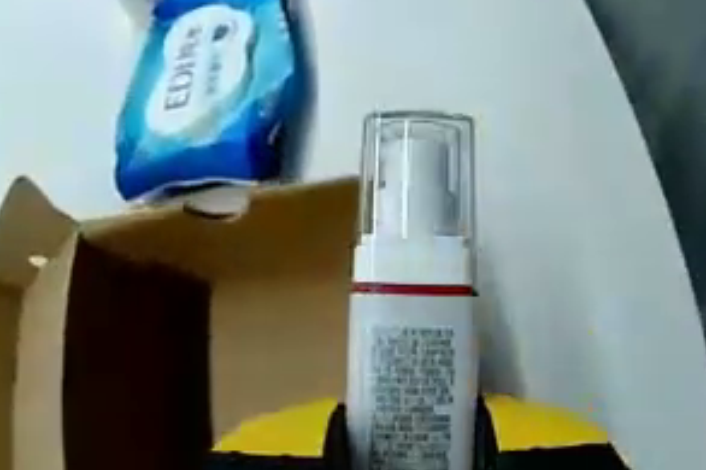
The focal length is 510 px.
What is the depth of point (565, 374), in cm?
22.6
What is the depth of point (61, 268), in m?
0.193
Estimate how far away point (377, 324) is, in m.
0.103
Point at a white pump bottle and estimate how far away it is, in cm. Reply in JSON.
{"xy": [413, 374], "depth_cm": 9.8}
